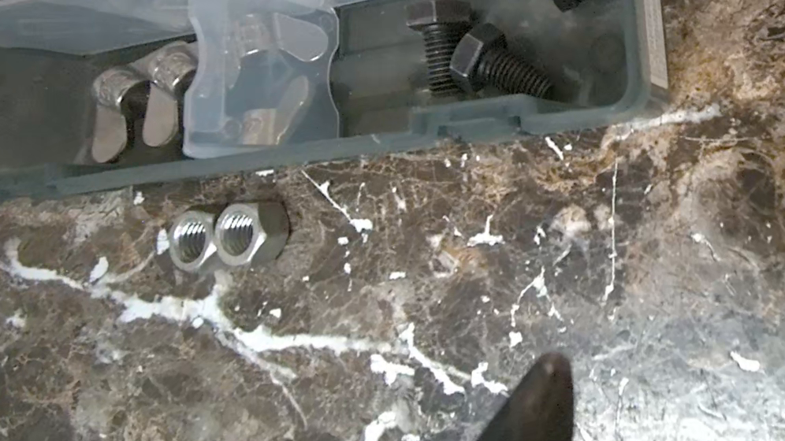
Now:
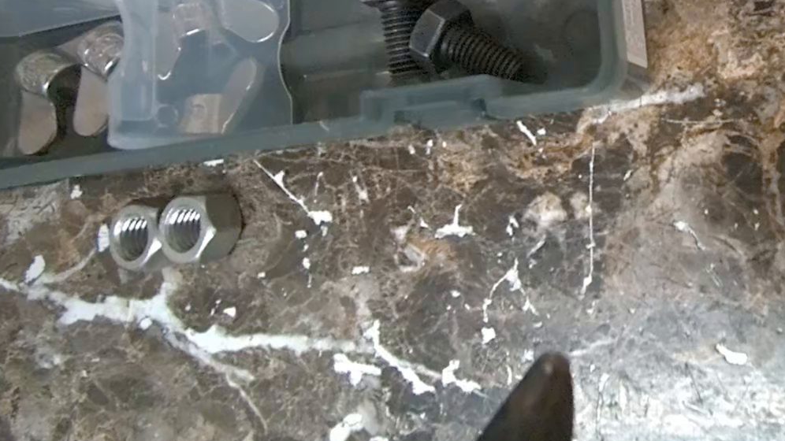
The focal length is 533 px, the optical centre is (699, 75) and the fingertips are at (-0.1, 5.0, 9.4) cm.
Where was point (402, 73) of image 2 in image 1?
[441, 91]
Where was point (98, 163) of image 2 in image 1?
[166, 171]
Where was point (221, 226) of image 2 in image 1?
[272, 232]
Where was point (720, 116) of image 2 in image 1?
[735, 134]
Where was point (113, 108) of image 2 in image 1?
[188, 120]
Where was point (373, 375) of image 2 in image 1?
[407, 375]
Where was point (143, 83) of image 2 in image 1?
[214, 98]
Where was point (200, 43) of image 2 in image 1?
[260, 62]
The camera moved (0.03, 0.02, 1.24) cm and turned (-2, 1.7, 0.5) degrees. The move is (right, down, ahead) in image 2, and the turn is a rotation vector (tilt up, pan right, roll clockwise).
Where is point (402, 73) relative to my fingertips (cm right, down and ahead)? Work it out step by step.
In image 1: (441, 91)
Lens distortion: small
Without the rotation = (441, 91) rotated by (2, -1.7, -0.5) degrees = (421, 75)
Shift in x = 421 − 402 = 19 px
Pixels from centre = 421 − 699 = -278 px
Depth = (focal length × move right − pixels from centre × move ahead) / shift = (533 × 0.03 − (-278) × 1.24) / 19 = (15.99 − (-344.72)) / 19 = 360.71 / 19 = 19.0 cm
Right of the camera = (x − centre x) × depth / focal length = (402 − 699) × 19.0 / 533 = -10.6 cm
Down from the camera = (y − centre y) × depth / focal length = (73 − 75) × 19.0 / 533 = -0.1 cm
From the fingertips = (right, down, depth) − fingertips = (-10.6, -0.1, 19.0) − (-0.1, 5.0, 9.4) = (-10.5, -5.1, 9.6) cm
If I closed now, would that point be between the fingertips? no
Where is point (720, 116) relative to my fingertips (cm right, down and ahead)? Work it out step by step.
In image 1: (735, 134)
Lens distortion: small
Without the rotation = (735, 134) rotated by (2, -1.7, -0.5) degrees = (719, 115)
Shift in x = 719 − 720 = -1 px, too small to triangulate
Depth ≈ 17.6 cm
Right of the camera = (x − centre x) × depth / focal length = (720 − 699) × 17.6 / 533 = 0.7 cm
Down from the camera = (y − centre y) × depth / focal length = (116 − 75) × 17.6 / 533 = 1.4 cm
From the fingertips = (right, down, depth) − fingertips = (0.7, 1.4, 17.6) − (-0.1, 5.0, 9.4) = (0.8, -3.6, 8.2) cm
If I closed now, would that point be between the fingertips? no
